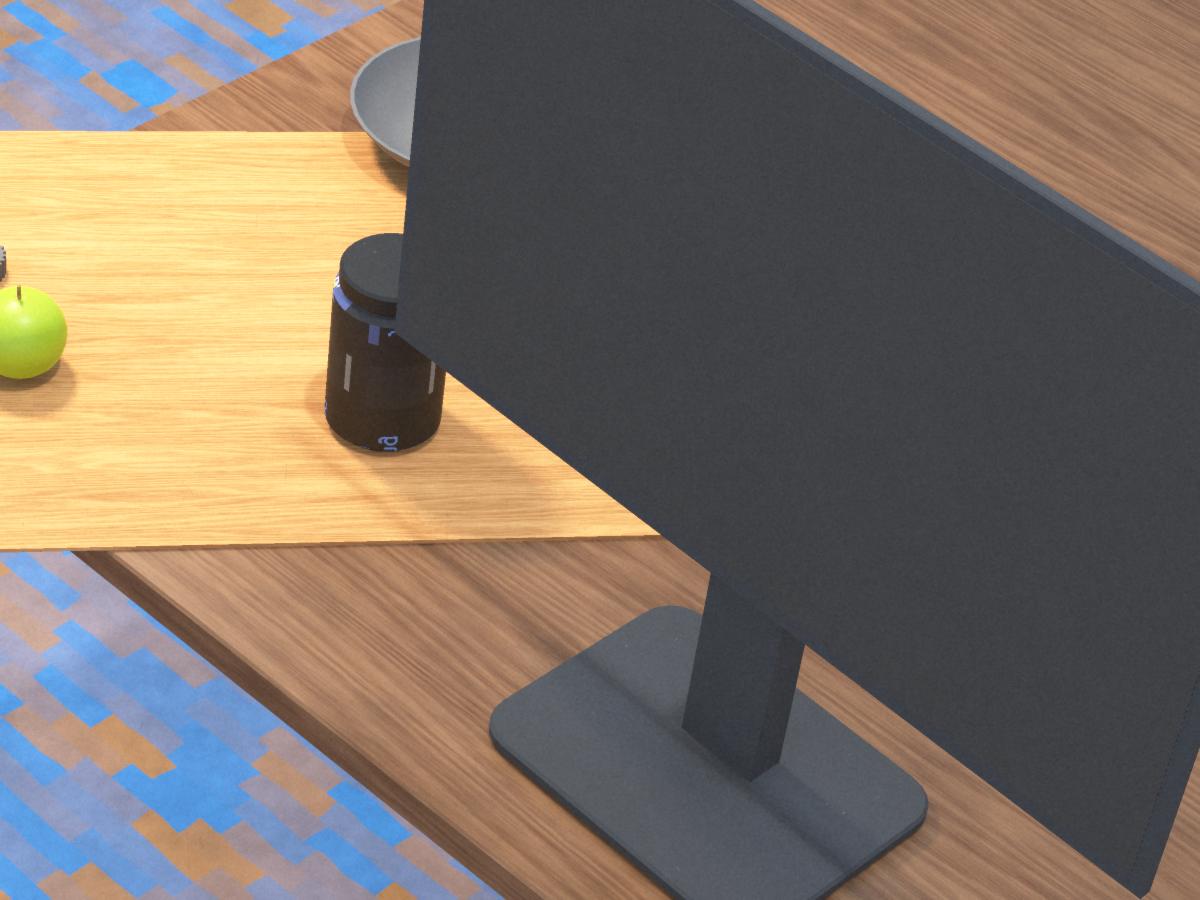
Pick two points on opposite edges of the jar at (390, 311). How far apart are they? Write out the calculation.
Physical span ≈ 13.9 cm
Endpoints: (380, 451), (396, 233)
Span in pixels = √((396 − 380)² + (451 − 233)²) = 219 px
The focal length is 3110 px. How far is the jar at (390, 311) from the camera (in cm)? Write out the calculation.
Depth = focal length × physical span / span in pixels = 3110 × 13.9 / 219 = 197.4 cm
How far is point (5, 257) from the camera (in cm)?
205.4
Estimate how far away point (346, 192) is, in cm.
217.3
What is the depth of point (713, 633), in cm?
174.9
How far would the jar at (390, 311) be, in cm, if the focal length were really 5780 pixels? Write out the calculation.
Depth = focal length × physical span / span in pixels = 5780 × 13.9 / 219 = 366.9 cm
